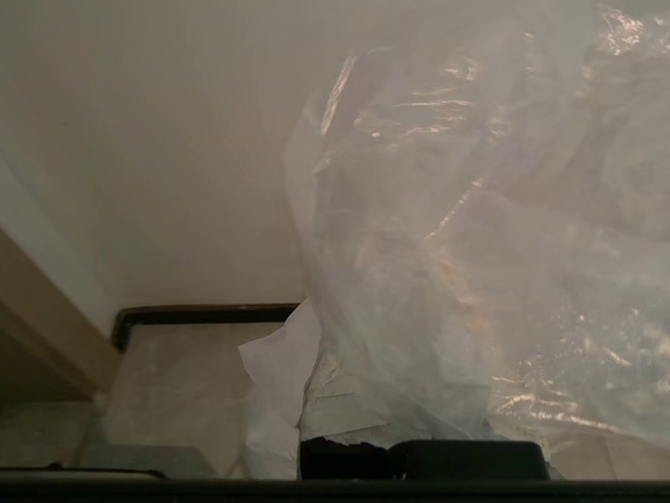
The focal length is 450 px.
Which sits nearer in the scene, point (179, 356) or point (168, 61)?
point (168, 61)

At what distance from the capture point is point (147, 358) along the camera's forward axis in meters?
0.81

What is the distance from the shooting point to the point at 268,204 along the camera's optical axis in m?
0.63

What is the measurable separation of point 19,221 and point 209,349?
349 millimetres

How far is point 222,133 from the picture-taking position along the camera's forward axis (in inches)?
21.36

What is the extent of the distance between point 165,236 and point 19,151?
0.669ft

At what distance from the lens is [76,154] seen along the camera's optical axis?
0.57m

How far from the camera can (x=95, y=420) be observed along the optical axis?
2.443ft

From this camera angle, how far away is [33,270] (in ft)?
2.04

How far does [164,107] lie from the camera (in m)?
0.52

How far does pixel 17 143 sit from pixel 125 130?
141mm

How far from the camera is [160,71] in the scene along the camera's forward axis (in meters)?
0.48

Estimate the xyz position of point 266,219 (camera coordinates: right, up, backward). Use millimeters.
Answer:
(-98, 46, -656)

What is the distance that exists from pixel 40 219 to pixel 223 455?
17.04 inches

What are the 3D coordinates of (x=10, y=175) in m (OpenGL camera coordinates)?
(-0.417, 0.097, -0.598)

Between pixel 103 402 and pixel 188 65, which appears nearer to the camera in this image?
pixel 188 65

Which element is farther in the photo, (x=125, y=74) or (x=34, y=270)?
(x=34, y=270)

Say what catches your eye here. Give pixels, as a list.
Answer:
- trash bag [537,244]
